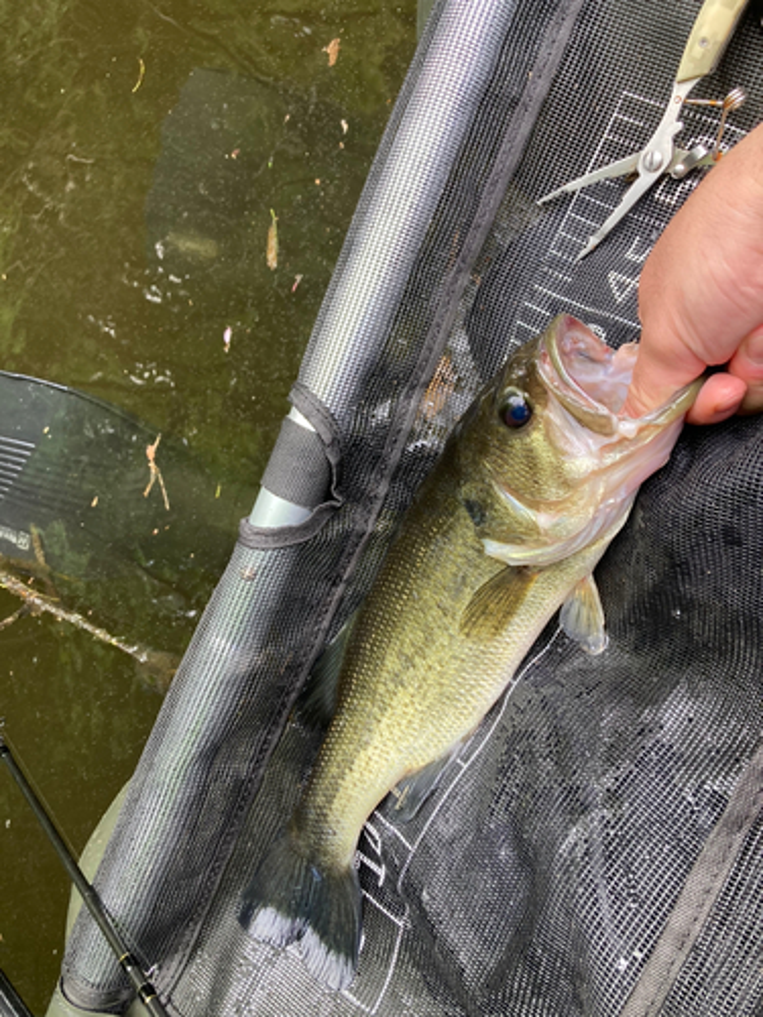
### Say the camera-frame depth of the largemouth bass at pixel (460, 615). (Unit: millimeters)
Roughly 460 mm from the viewpoint.

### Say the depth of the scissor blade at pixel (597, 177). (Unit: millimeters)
Roughly 457 mm from the viewpoint.

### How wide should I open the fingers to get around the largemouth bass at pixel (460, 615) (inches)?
That'd be about 4.0 in.

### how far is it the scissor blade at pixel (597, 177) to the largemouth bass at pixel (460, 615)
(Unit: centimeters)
Roughly 20.6 cm.

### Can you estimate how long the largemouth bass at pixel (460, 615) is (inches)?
That's around 12.2 in.

